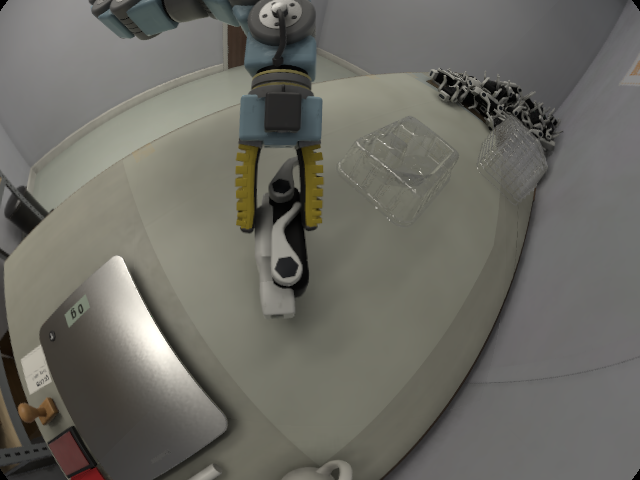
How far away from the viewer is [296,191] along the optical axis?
0.924ft

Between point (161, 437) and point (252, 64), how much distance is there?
43.0cm

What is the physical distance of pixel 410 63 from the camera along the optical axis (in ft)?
6.013

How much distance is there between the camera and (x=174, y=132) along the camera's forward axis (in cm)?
42.6

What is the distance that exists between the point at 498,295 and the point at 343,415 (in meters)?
0.378

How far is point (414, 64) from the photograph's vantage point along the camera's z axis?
1810 mm

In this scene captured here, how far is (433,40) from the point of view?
1491 millimetres

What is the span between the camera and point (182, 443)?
0.572 ft

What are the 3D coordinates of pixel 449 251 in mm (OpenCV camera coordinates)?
(246, 22, 405)

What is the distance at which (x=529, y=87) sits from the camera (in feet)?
3.649

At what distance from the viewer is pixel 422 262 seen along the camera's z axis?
0.382 metres

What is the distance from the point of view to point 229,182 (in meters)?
0.386

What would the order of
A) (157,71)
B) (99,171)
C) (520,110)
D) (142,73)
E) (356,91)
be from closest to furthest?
(356,91), (520,110), (99,171), (142,73), (157,71)

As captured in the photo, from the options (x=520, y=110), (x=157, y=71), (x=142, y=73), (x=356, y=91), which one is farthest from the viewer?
(x=157, y=71)

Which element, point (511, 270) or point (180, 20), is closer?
point (180, 20)

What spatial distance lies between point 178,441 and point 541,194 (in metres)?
1.112

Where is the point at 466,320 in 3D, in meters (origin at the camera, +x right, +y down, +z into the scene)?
(0.257, 0.141, 0.345)

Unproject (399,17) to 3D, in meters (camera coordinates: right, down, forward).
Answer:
(0.796, -2.228, 1.533)

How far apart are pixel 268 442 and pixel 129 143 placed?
2056 millimetres

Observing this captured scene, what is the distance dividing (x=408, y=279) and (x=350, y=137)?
33.7 centimetres

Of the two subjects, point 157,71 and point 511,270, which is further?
point 157,71

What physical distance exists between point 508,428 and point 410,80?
3.691 feet

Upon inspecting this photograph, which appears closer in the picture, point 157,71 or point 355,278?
point 355,278
